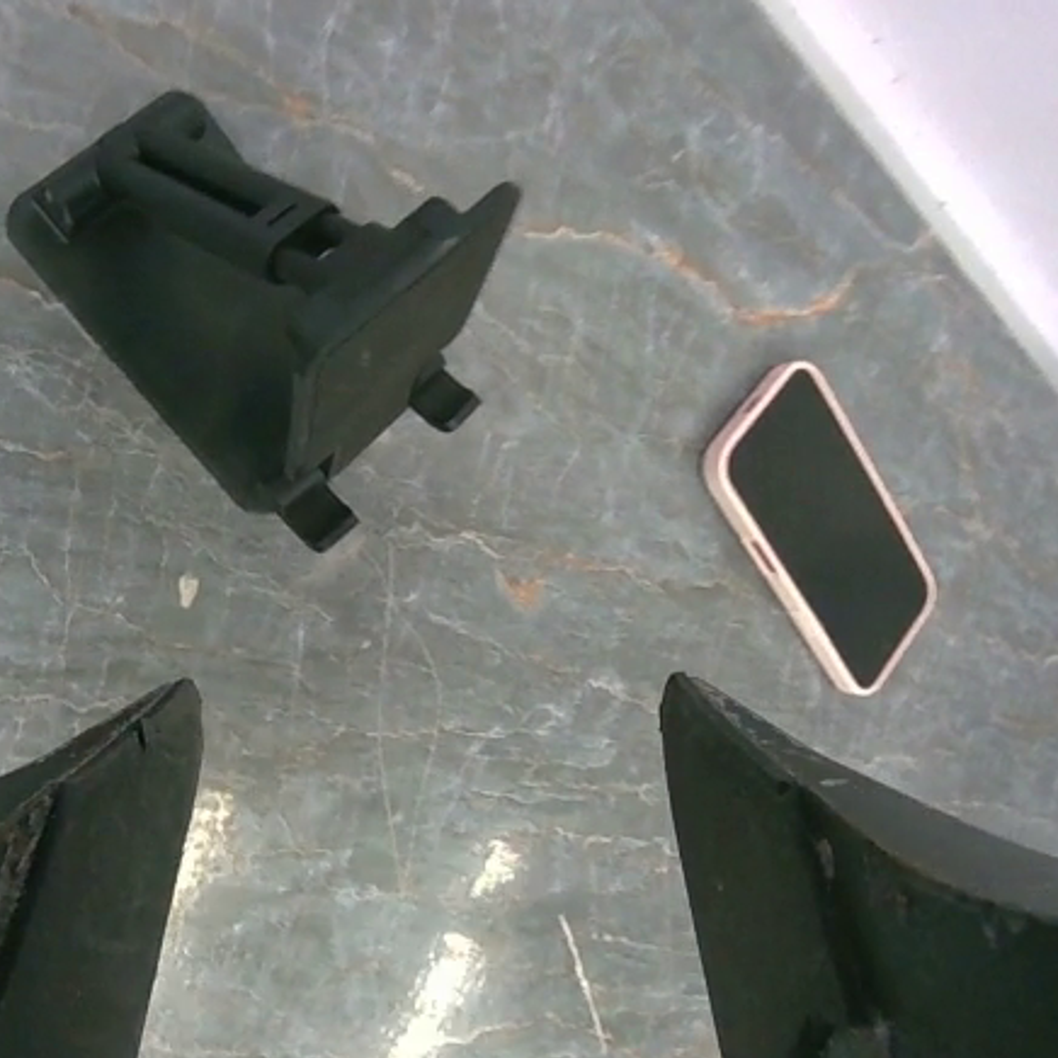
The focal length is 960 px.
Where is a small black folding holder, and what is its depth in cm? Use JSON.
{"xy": [316, 304], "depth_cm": 19.8}
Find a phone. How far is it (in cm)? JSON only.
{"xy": [797, 486], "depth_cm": 41.0}
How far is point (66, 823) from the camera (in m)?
0.10
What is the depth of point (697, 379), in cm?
39.3
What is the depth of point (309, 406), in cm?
21.1
